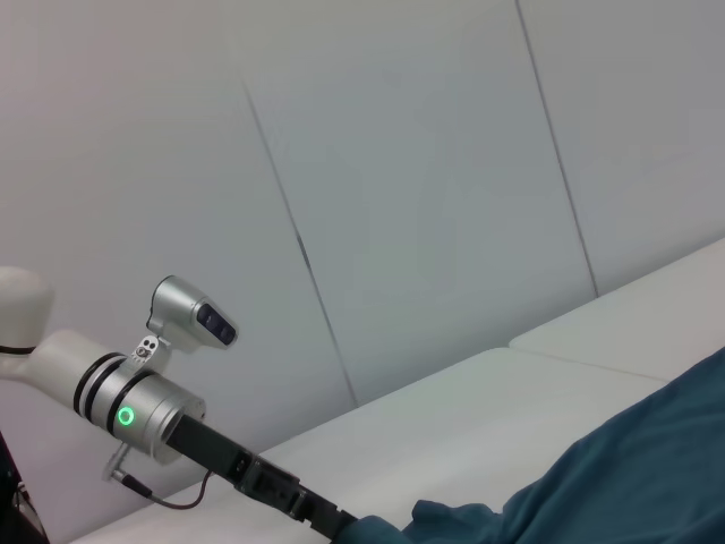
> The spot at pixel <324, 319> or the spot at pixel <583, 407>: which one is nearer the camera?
the spot at pixel <583, 407>
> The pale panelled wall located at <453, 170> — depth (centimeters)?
92.9 cm
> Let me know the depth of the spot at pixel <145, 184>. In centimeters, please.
82.0 cm
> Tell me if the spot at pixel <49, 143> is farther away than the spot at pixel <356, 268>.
no
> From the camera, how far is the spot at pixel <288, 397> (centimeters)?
90.2 cm
